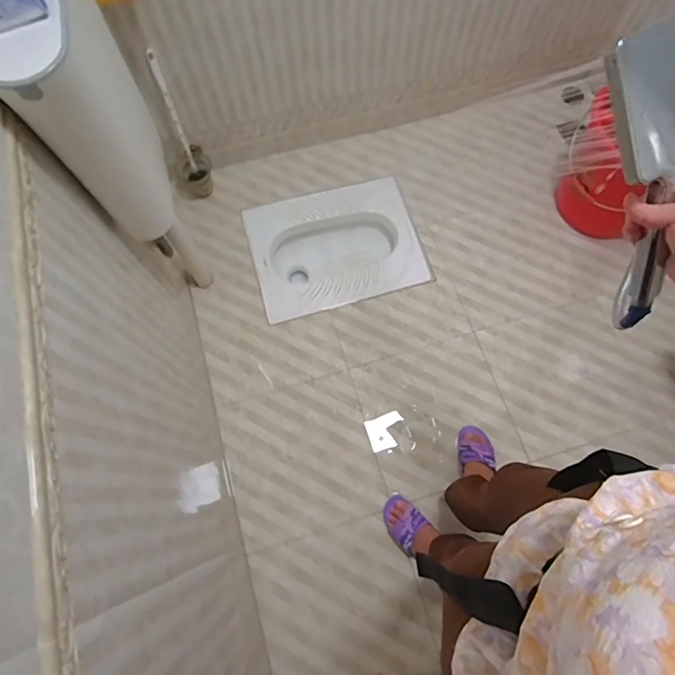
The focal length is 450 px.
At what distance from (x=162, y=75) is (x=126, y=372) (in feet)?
2.818

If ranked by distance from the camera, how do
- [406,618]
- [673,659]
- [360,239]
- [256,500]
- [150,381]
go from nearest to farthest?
[673,659], [150,381], [406,618], [256,500], [360,239]

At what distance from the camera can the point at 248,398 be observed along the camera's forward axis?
52.77 inches

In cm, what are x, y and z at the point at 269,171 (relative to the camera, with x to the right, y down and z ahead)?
(-24.3, -59.8, 161.9)

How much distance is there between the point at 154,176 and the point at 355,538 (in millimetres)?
989

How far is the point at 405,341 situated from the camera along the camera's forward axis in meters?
1.395

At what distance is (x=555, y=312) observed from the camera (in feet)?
4.638

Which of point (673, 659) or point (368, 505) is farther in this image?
point (368, 505)

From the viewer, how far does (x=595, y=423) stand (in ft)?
4.124

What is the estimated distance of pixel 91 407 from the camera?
602 mm

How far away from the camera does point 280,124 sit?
158.2cm

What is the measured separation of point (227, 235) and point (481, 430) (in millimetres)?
1011

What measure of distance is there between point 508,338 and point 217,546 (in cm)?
100.0

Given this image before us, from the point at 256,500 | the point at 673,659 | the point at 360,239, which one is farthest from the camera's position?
the point at 360,239

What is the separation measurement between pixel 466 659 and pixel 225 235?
54.28 inches

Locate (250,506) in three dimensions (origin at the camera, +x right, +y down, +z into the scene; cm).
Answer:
(-24.0, 46.6, 123.6)

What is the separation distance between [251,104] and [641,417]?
153.4cm

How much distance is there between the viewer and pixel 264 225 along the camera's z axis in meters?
1.511

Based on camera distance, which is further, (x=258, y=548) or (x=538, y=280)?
(x=538, y=280)

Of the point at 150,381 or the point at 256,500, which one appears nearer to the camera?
the point at 150,381

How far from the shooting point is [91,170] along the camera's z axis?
0.715 meters

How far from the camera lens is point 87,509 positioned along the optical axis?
20.68 inches

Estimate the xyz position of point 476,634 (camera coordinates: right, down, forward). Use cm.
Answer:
(10.8, 23.1, 34.8)
